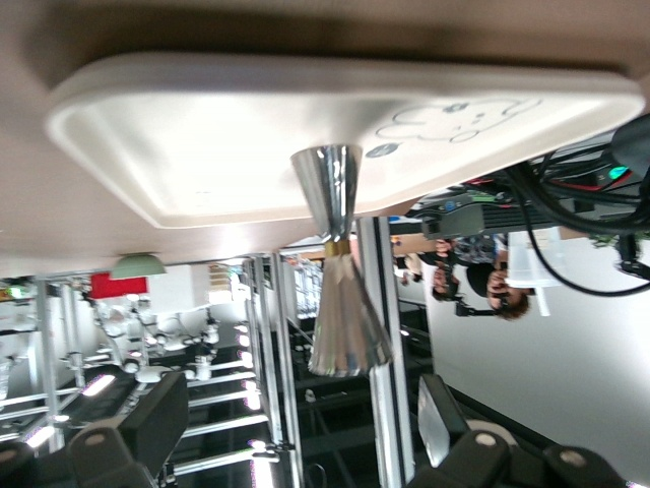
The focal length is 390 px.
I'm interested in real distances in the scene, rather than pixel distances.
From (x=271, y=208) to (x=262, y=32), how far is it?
308 mm

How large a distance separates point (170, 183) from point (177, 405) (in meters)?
0.146

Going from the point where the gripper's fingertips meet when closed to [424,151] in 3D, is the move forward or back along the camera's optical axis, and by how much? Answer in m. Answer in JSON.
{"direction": "forward", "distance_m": 0.074}

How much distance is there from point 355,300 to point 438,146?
0.333ft

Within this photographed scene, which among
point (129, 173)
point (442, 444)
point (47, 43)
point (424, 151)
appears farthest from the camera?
point (424, 151)

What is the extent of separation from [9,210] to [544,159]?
1.304ft

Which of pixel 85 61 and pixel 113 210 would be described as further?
pixel 113 210

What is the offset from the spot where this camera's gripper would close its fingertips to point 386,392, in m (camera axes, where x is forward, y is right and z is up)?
(0.388, 0.092, -0.141)

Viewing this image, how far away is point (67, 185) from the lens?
0.232 meters

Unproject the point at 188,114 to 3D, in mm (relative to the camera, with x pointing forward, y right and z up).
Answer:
(141, -50, 48)

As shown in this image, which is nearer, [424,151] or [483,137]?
[483,137]

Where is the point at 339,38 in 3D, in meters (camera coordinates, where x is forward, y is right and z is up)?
(0.106, 0.003, 0.057)

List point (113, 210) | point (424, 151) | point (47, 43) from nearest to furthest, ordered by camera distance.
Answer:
point (47, 43) < point (424, 151) < point (113, 210)

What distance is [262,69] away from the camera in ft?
0.341

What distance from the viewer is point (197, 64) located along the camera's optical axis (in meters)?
0.099

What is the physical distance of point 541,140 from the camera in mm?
211

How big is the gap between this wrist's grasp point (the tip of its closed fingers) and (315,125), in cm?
11.6

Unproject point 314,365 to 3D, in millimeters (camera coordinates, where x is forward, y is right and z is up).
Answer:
(209, -7, -62)

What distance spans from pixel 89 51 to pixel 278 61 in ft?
0.156

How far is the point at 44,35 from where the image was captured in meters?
0.091

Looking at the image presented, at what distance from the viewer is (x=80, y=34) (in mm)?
92

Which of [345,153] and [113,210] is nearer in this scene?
[345,153]

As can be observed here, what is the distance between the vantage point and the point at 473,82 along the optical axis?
0.414 ft

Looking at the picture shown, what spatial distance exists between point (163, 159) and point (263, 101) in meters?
0.079

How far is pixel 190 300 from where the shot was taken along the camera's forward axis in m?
2.396

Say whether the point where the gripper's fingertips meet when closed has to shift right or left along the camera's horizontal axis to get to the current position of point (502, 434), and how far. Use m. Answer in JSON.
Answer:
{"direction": "right", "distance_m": 0.059}

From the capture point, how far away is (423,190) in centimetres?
32.9
